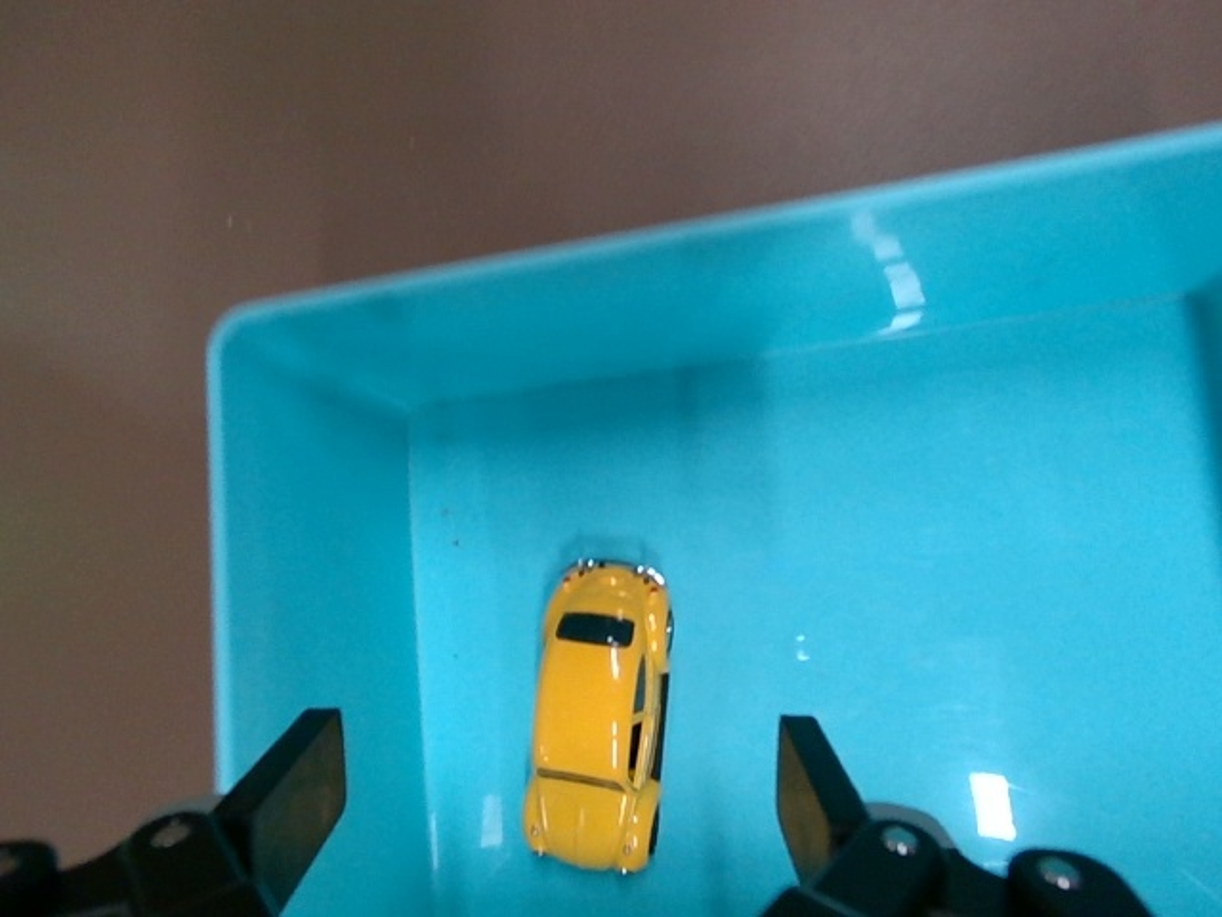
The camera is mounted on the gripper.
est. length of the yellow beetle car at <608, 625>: 10.7 cm
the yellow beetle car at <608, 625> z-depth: 26.0 cm
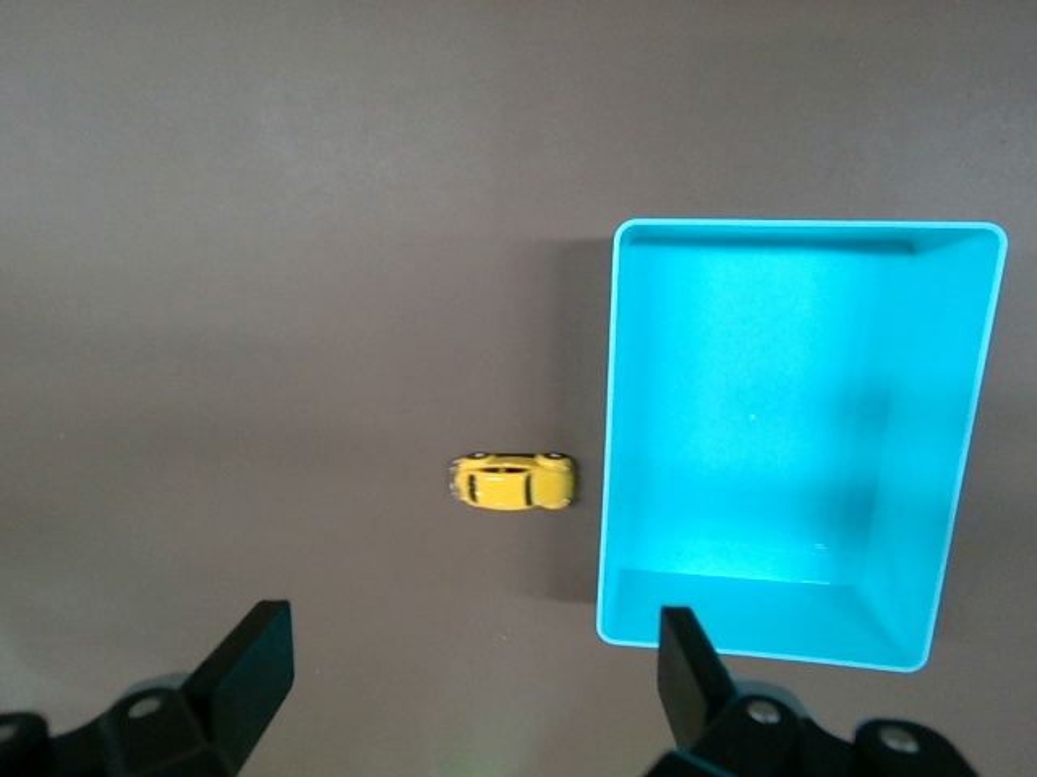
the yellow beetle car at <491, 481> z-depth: 54.6 cm
